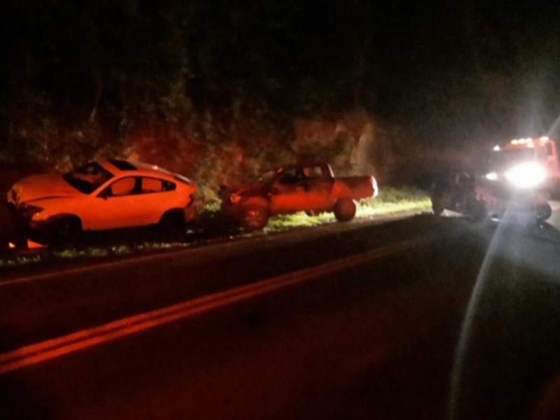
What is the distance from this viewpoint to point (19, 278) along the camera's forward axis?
11.9m

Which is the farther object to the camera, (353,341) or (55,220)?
(55,220)

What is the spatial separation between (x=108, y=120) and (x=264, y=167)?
6.35 m

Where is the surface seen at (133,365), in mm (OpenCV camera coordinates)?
(-1374, 1459, 7500)

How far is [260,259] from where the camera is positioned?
14156 mm

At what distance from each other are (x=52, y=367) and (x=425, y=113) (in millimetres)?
29890

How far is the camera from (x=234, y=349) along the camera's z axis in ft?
26.9

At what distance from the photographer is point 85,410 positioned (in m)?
6.36

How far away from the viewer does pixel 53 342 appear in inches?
324

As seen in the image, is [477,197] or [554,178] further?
[554,178]

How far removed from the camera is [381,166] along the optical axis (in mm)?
34562

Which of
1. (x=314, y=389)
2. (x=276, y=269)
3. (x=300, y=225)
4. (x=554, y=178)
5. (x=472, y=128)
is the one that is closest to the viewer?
(x=314, y=389)

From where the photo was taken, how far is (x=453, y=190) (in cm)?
2266

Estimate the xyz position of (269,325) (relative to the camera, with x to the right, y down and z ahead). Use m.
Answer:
(-0.12, 1.32, 9.20)

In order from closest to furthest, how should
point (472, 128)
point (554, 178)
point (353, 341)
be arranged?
point (353, 341)
point (554, 178)
point (472, 128)

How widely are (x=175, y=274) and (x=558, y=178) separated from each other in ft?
59.9

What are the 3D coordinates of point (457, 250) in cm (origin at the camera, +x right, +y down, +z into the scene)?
(348, 79, 1571)

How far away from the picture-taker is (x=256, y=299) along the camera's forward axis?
10.5m

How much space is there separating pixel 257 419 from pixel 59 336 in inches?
121

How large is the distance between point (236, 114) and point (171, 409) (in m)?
19.7

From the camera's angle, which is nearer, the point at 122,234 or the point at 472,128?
the point at 122,234

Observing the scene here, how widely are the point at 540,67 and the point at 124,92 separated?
2382cm

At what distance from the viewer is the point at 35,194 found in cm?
1599
